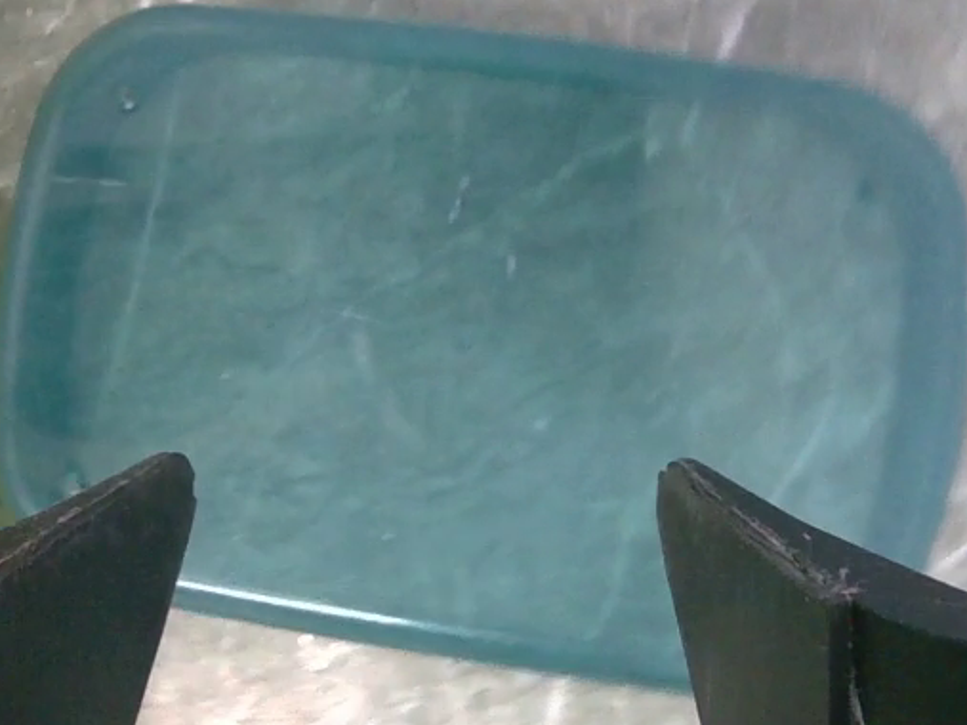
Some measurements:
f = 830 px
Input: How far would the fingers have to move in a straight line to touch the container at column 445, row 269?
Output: ~8.1 inches
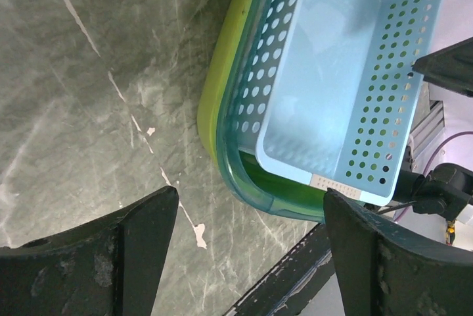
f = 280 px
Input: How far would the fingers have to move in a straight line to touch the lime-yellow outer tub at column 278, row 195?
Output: ~4.4 inches
